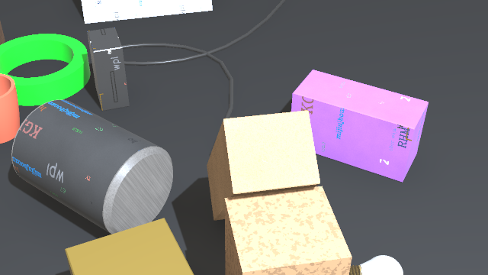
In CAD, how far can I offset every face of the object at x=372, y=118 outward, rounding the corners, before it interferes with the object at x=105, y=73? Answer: roughly 6.5 inches
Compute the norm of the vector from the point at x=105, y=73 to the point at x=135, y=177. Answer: roughly 6.9 inches
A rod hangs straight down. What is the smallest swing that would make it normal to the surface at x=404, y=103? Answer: roughly 0 degrees
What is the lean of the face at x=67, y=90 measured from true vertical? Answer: roughly 0 degrees
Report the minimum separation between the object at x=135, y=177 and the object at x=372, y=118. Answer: roughly 4.9 inches
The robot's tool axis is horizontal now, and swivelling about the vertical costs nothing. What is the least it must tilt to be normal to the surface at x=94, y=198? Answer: roughly 21 degrees
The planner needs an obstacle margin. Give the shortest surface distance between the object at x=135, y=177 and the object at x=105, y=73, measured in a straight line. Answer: roughly 2.6 inches
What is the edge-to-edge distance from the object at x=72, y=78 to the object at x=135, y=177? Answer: roughly 3.7 inches
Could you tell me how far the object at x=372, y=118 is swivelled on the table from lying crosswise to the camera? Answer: roughly 28 degrees
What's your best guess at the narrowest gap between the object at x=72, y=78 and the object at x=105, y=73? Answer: roughly 0.5 inches
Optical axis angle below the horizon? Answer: roughly 38 degrees
